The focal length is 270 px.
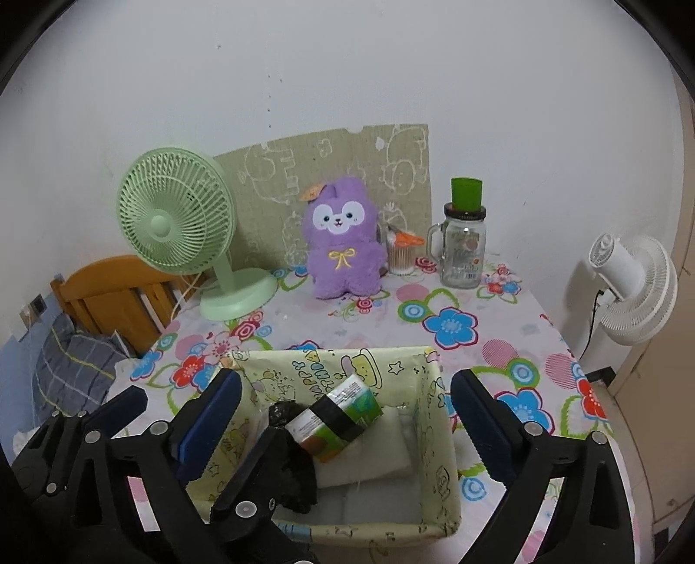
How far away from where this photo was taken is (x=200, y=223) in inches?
12.85

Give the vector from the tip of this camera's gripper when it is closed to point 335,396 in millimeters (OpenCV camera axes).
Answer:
(-9, 41, 70)

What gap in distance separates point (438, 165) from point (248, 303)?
453mm

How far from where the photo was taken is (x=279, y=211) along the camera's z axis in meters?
0.534

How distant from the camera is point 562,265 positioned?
542 millimetres

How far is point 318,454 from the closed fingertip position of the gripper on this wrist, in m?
0.111

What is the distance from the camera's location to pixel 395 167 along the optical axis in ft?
1.543

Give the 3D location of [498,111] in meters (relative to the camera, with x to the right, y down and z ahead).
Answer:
(0.305, -0.372, 0.374)

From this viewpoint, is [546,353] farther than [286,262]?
No

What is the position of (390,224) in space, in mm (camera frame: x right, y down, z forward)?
(92, -150, 535)

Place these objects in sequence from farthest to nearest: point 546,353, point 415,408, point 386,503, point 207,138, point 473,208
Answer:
point 207,138
point 473,208
point 546,353
point 415,408
point 386,503

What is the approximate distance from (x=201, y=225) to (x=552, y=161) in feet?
2.305

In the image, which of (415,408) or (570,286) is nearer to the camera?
(415,408)

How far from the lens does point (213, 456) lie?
0.578 ft

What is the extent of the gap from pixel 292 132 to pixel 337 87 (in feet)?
0.411

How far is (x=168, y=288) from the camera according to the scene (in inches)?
25.25

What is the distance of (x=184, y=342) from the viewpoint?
1.359ft

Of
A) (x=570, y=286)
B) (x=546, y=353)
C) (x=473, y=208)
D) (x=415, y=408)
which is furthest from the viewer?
(x=570, y=286)

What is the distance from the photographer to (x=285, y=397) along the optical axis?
0.257m

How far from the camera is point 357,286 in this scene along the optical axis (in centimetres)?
44.9

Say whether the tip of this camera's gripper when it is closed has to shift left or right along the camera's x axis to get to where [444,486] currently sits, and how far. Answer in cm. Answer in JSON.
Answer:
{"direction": "right", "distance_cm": 5.8}

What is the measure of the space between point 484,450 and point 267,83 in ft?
1.940

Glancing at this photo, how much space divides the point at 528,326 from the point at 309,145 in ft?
1.636

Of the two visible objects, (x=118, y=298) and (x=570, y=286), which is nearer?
(x=570, y=286)

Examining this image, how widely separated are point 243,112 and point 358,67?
23.9 cm

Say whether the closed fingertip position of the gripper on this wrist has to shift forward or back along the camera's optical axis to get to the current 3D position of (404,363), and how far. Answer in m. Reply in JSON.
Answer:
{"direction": "forward", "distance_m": 0.091}

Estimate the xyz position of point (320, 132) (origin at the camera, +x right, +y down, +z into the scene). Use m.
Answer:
(-0.048, -0.314, 0.438)
